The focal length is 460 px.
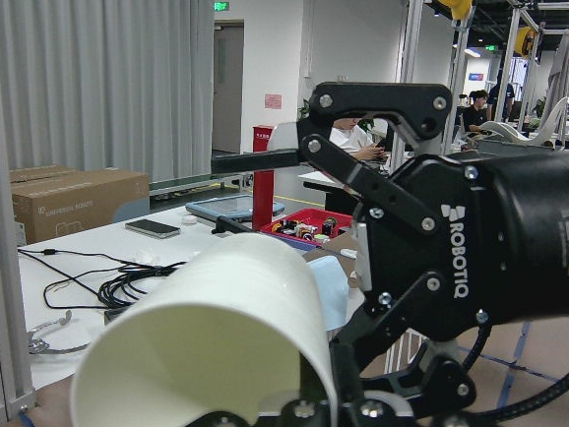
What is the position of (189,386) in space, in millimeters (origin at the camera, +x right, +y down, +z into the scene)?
(-36, 66, 175)

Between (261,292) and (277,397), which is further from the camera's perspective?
(277,397)

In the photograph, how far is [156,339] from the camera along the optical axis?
16.8 cm

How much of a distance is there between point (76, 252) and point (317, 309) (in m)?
1.169

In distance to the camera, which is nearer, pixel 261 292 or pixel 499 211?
pixel 261 292

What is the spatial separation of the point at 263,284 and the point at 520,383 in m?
0.635

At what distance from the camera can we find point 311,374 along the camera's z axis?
135mm

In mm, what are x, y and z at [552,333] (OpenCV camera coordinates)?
(461, 206, 773)

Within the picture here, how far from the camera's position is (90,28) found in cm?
362.8

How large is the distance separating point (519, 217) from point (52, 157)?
153.42 inches

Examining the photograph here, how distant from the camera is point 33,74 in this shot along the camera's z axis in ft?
10.939

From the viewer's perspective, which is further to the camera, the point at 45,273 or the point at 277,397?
the point at 45,273

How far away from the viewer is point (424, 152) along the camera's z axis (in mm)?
204

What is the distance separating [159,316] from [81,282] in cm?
95.1

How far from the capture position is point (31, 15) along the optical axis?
10.652 ft

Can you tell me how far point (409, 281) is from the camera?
19.8 cm

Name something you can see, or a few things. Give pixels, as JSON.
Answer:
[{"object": "cup", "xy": [225, 316]}]

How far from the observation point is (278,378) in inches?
7.49
